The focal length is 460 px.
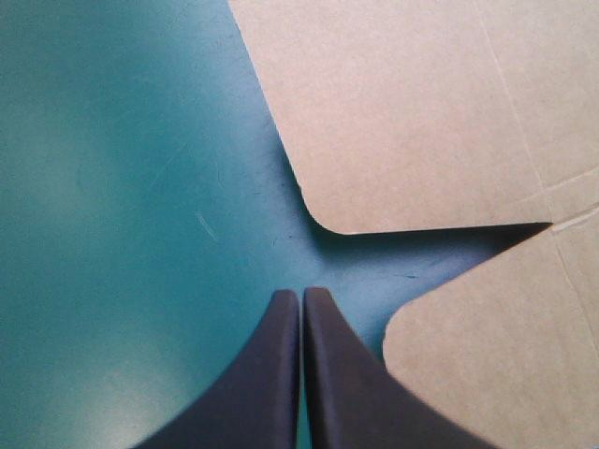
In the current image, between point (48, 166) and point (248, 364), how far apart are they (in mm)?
218

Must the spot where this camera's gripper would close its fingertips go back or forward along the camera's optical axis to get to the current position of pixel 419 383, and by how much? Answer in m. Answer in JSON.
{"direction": "forward", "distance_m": 0.086}

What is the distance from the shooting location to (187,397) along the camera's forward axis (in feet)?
0.716

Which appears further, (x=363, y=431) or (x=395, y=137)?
(x=395, y=137)

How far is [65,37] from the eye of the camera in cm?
27.5

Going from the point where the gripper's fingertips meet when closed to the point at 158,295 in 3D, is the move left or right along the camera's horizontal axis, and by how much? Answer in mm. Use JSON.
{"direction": "left", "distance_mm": 70}

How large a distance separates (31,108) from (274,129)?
0.138 m

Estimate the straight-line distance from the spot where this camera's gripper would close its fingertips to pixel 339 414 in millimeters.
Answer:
55

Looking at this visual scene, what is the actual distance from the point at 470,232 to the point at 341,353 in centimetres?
16.8

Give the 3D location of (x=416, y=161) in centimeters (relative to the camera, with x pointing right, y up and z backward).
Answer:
(5.6, 1.9, -21.6)

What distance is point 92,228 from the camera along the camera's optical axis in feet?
0.794

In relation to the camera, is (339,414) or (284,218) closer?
(339,414)

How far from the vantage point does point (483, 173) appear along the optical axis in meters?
0.216

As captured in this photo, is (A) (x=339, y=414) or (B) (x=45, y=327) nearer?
(A) (x=339, y=414)

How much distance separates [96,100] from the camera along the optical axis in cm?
26.3

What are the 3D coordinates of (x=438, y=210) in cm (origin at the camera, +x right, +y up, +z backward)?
(6.5, -0.4, -21.2)

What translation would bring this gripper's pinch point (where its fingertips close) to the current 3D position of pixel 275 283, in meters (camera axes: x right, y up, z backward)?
(-0.012, -0.010, -0.111)

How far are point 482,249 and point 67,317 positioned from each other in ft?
0.681

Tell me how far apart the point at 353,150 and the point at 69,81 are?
169 mm

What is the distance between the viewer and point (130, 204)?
24.5 cm

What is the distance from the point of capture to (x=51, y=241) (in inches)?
9.49

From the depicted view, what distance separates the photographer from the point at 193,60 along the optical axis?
268 millimetres

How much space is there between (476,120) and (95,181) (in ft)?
0.645

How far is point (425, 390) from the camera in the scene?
0.674 ft

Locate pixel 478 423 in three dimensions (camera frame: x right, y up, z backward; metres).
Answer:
(0.079, -0.096, -0.201)
